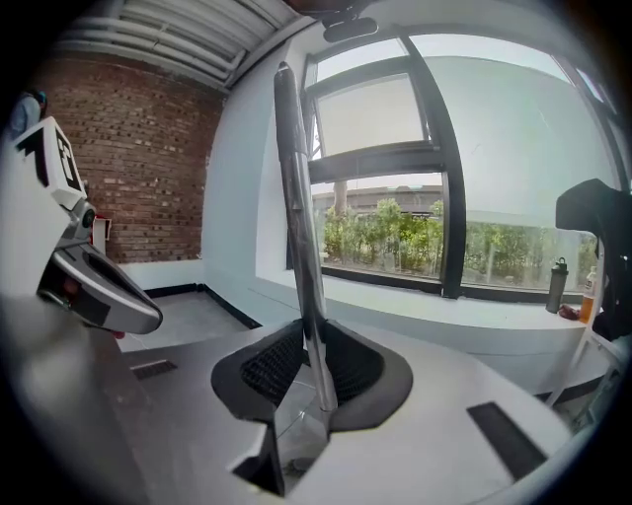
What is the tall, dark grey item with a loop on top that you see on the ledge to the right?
A drink bottle.
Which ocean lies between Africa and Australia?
The Indian Ocean lies between Africa and Australia.
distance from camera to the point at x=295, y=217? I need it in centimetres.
10.5
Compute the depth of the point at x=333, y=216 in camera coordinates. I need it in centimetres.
93.4
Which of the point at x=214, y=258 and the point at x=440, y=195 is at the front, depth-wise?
point at x=440, y=195
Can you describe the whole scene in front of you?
I'm looking through a wide, round-edged lens at a room with a brick wall, pale painted walls and big dark-framed glass panes with green plants outside. A long, shiny silver object stands upright between my black gripper fingers, above a pale surface. There is white and black equipment to the left, and a few items sit on the ledge to the right.
